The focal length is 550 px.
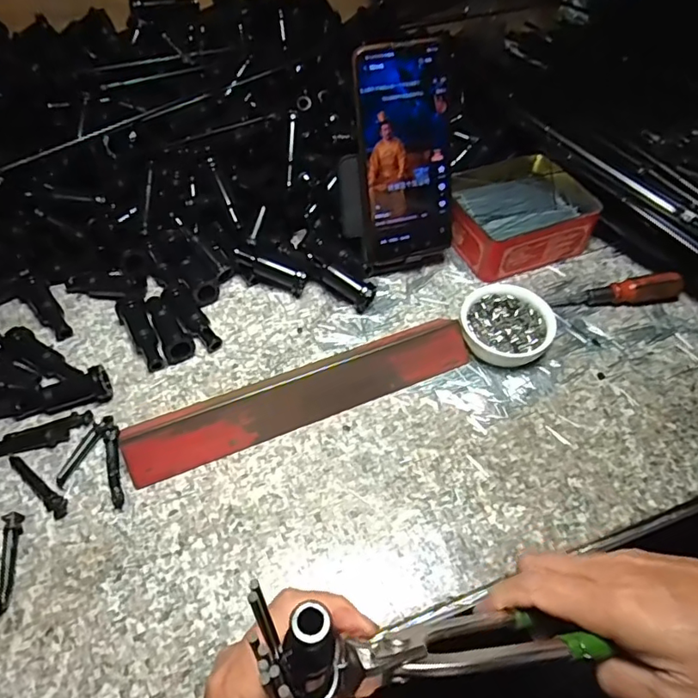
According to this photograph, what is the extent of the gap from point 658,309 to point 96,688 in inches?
19.54

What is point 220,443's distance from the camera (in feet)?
1.255

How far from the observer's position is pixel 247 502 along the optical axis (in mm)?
363

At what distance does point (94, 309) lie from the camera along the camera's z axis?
46.8 cm

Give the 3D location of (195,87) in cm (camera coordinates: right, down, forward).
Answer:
(-14.4, -24.6, 51.5)

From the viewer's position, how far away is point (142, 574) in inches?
13.12

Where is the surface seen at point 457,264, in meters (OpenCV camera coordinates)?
(0.101, -0.079, 0.509)

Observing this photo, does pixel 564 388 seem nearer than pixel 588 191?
Yes

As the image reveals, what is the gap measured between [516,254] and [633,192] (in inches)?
4.31

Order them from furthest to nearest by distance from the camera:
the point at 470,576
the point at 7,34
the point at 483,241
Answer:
the point at 7,34 > the point at 483,241 > the point at 470,576

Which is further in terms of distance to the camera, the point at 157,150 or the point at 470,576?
the point at 157,150

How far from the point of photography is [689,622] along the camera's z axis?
0.778 ft

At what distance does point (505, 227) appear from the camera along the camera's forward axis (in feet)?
1.647

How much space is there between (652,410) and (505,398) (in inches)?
4.39

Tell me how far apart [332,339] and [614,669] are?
287 mm

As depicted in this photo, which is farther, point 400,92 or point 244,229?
point 244,229

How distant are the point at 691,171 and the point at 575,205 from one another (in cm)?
9.6

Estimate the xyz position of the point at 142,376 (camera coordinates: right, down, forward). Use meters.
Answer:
(-0.160, 0.022, 0.424)

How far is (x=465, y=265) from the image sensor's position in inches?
19.97

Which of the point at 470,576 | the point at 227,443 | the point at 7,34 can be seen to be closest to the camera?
the point at 470,576

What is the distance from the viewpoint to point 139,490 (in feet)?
1.203

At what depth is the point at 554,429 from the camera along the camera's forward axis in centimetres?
40.2

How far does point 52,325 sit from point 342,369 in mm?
241
